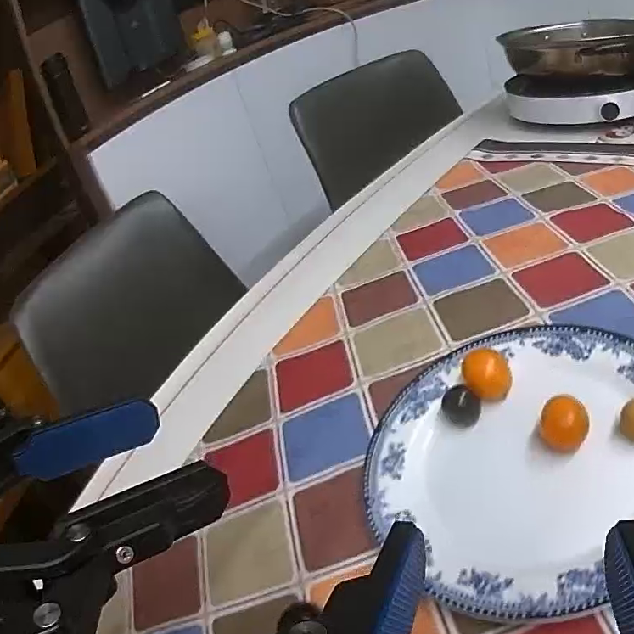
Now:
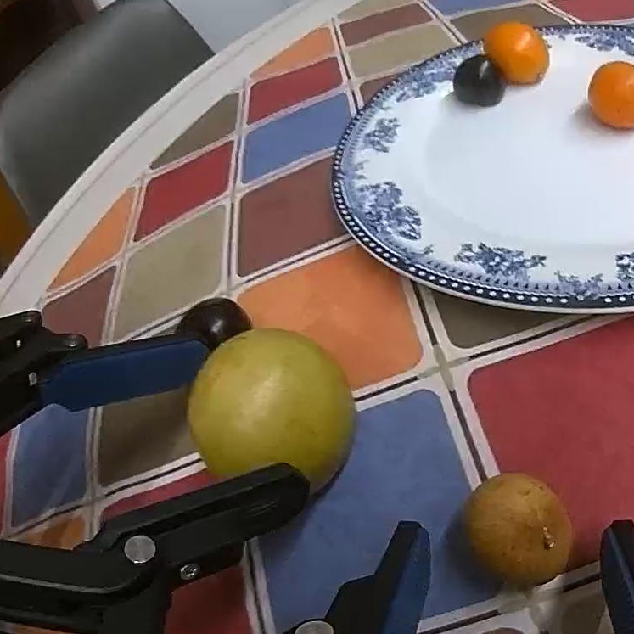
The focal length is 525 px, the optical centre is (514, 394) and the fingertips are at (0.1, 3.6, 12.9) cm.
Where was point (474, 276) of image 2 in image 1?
[469, 597]
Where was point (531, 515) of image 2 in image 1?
out of view
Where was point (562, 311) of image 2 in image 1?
[523, 622]
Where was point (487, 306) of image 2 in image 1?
[478, 620]
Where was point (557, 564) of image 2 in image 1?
out of view
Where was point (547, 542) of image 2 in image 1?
out of view
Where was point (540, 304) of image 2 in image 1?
[510, 618]
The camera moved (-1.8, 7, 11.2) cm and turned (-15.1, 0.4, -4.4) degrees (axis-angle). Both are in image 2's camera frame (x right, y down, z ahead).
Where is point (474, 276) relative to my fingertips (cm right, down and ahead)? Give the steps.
Match in image 1: (469, 597)
Lens distortion: too large to triangulate
Depth by eye ≈ 16.5 cm
Right of the camera = (x - centre x) × depth / focal length = (474 - 514) × 16.5 / 525 = -1.3 cm
Down from the camera = (y - centre y) × depth / focal length = (276 - 394) × 16.5 / 525 = -3.7 cm
Offset = (right, down, depth) - fingertips = (-1.3, -3.7, 16.5) - (0.1, 3.6, 12.9) = (-1.4, -7.3, 3.6) cm
If I closed now, would that point be between the fingertips? no
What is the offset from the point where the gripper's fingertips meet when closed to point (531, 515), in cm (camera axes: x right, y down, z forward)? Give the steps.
Match in image 1: out of view, so can't triangulate
Depth by eye ≈ 11.6 cm
Right of the camera = (x - centre x) × depth / focal length = (531 - 514) × 11.6 / 525 = 0.4 cm
Down from the camera = (y - centre y) × depth / focal length = (515 - 394) × 11.6 / 525 = 2.7 cm
Offset = (right, down, depth) - fingertips = (0.4, 2.7, 11.6) - (0.1, 3.6, 12.9) = (0.3, -0.9, -1.3) cm
If I closed now, would that point be between the fingertips? maybe
